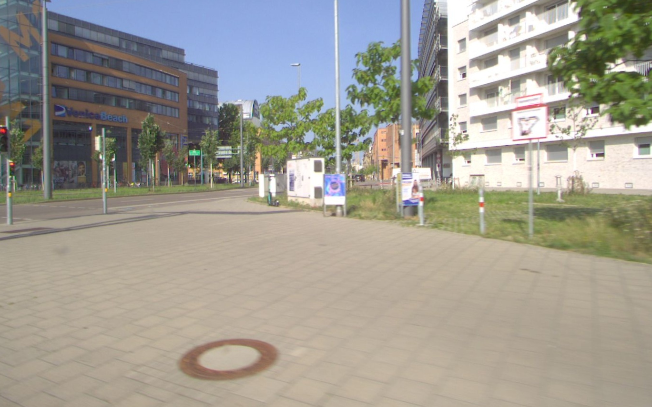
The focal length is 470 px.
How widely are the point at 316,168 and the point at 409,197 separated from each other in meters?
5.33

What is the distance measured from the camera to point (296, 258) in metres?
7.46

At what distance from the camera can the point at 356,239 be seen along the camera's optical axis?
367 inches

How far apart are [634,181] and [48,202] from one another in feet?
124

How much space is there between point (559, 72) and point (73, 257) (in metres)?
10.1

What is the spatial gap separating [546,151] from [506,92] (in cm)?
661

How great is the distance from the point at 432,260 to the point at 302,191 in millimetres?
11565

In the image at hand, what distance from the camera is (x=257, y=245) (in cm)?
870

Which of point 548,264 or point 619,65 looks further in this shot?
point 619,65

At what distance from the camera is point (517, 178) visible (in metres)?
43.5

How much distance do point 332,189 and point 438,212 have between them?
3.71 m

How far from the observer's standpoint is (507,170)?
1758 inches

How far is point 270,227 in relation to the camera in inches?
456

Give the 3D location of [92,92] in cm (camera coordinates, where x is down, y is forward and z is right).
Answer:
(-1780, 7496, -3896)

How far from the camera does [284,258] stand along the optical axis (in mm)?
7463

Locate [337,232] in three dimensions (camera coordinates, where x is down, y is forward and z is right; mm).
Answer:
(609, 10625, 234)

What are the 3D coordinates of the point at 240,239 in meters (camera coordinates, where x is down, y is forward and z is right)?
(0.71, 9.48, -1.74)

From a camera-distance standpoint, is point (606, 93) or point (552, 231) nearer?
point (606, 93)

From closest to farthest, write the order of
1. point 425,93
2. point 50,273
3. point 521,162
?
point 50,273
point 425,93
point 521,162

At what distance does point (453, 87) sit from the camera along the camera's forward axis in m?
50.4

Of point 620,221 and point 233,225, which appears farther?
point 233,225

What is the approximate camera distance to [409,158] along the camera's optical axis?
13194 millimetres

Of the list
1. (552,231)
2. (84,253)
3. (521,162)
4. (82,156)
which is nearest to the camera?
(84,253)
